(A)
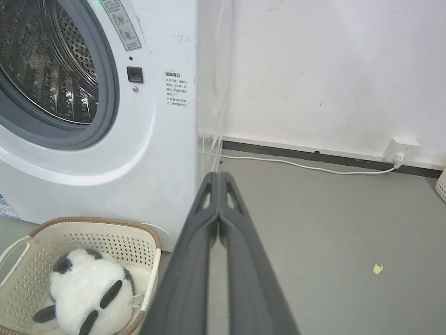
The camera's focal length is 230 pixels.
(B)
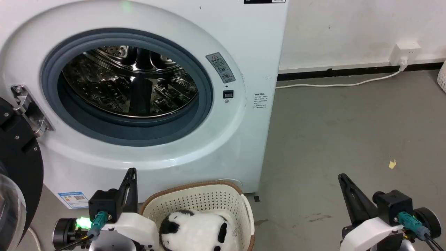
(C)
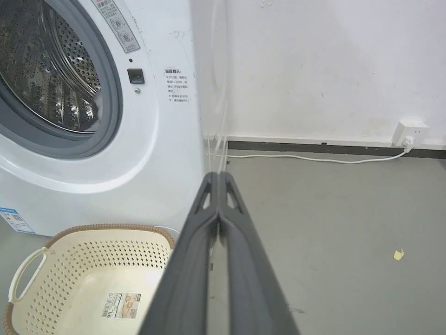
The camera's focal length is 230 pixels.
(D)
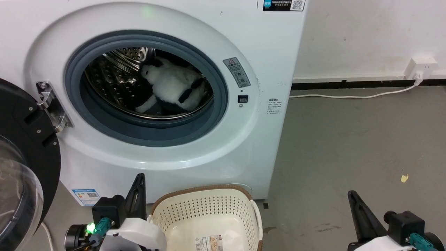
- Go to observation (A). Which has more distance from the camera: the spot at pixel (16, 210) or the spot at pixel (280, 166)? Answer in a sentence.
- The spot at pixel (280, 166) is further.
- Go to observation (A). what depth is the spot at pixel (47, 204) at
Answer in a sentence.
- I'd say 21.3 in.
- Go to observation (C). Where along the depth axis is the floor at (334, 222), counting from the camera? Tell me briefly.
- 27.8 in or so.
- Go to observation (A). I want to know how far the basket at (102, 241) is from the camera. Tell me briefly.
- 21.3 in.
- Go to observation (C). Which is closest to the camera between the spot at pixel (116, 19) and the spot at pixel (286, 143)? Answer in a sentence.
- It's the spot at pixel (116, 19).
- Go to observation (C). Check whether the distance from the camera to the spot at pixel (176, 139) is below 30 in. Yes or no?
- yes
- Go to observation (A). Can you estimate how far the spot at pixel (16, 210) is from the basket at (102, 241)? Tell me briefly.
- approx 11.4 in
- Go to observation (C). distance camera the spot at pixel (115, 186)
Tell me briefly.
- Estimated at 18.1 in.
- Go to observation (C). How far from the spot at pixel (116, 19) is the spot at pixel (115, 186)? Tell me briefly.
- About 11.9 in apart.
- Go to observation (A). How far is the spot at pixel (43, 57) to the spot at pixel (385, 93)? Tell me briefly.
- Roughly 40.5 in in a straight line.
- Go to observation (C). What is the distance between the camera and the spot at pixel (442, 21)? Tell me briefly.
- 26.0 in.
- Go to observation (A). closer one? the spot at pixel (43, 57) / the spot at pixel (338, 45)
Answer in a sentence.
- The spot at pixel (43, 57) is nearer.
